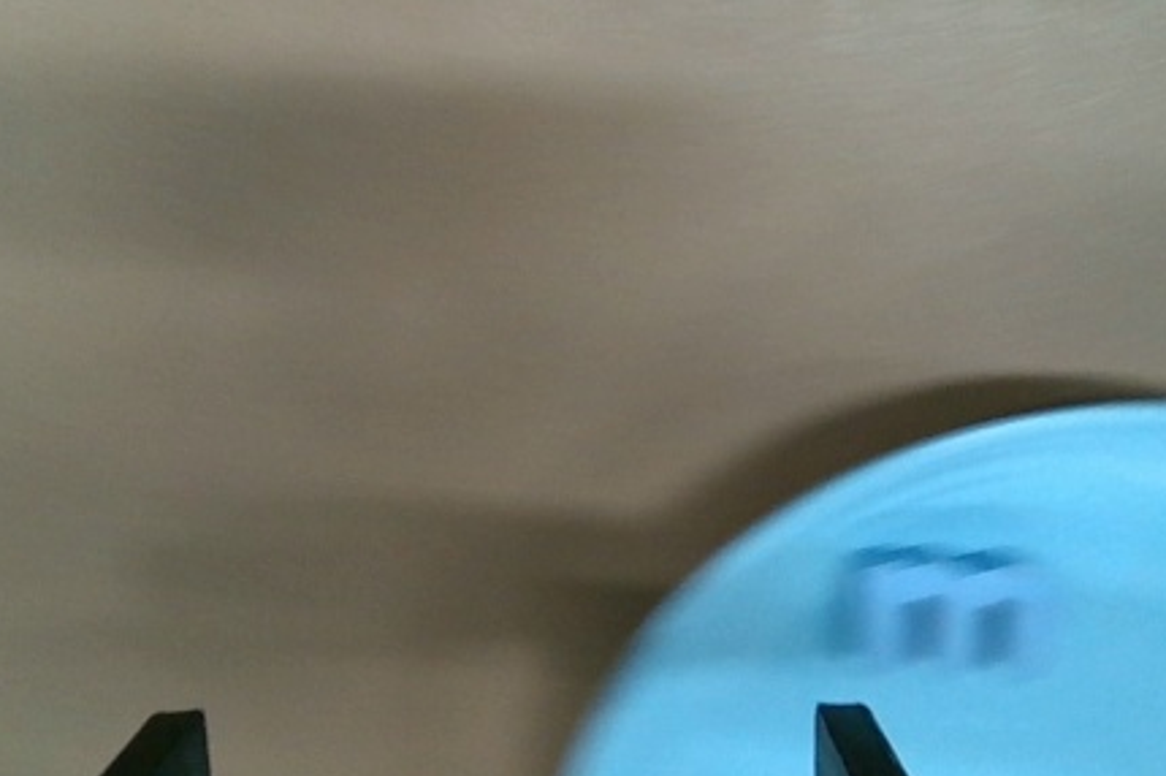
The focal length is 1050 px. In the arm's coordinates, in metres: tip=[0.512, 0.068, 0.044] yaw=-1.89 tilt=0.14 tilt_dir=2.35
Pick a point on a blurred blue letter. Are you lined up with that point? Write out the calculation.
Blurred blue letter: pixel (942, 606)
Spot straight below the gripper: (540, 584)
Gap right in the picture ≈ 0.078 m
Gap up in the picture ≈ -0.001 m
Picture right, in the arm's axes = (cos(yaw), sin(yaw)) = (cos(-1.89), sin(-1.89)) = (-0.314, -0.949)
Picture up, in the arm's axes = (-sin(yaw), cos(yaw)) = (0.949, -0.314)
Move = gap right × picture right + gap up × picture up = 0.078 × (-0.314, -0.949) + (-0.001) × (0.949, -0.314) = (-0.025, -0.074) m
Goal = tip + move = (0.512, 0.068) + (-0.025, -0.074) = (0.487, -0.006) m
Length of the move = √((-0.025)² + (-0.074)²) = 0.078 m
Lined up (within 0.02 m)? 0.078 ≥ 0.02, so no
